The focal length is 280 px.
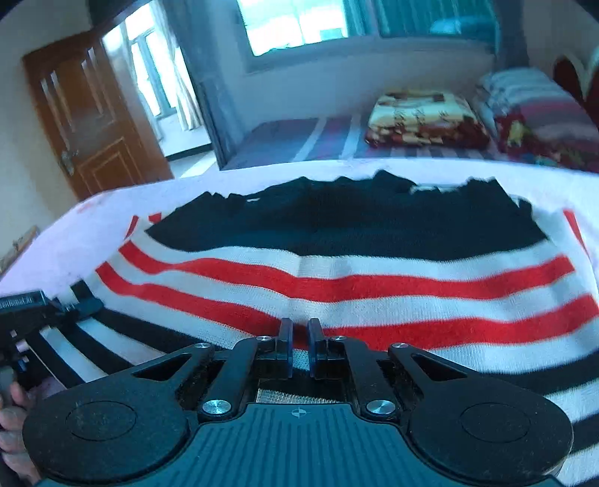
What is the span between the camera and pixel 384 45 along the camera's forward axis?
1.17 m

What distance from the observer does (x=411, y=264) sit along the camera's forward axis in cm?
16.5

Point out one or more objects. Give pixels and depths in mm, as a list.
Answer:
- brown door (86, 112): 1399 mm
- folded patterned blanket (423, 116): 870 mm
- knitted sweater (337, 277): 171 mm

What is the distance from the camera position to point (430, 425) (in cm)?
4.8

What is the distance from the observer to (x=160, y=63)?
2.54m

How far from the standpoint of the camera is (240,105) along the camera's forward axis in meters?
1.55

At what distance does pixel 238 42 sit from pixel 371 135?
112.8 cm

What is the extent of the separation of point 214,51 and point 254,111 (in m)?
0.49

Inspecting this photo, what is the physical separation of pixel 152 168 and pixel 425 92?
6.768 feet

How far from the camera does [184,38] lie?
113.7 centimetres

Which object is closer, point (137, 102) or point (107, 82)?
point (107, 82)

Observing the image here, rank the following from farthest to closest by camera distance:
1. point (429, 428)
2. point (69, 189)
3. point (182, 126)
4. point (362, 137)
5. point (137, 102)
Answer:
point (182, 126) > point (137, 102) > point (69, 189) > point (362, 137) > point (429, 428)

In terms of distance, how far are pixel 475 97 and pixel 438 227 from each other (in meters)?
1.50

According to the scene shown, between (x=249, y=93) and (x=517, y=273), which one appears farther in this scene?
(x=249, y=93)

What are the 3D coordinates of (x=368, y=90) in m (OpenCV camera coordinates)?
(0.388, -0.977, 1.351)

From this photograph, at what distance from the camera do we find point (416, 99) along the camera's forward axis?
104.9 centimetres

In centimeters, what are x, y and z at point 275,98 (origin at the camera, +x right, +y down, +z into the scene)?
(-15.7, -99.5, 149.6)

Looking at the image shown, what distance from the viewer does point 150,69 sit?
102.55 inches
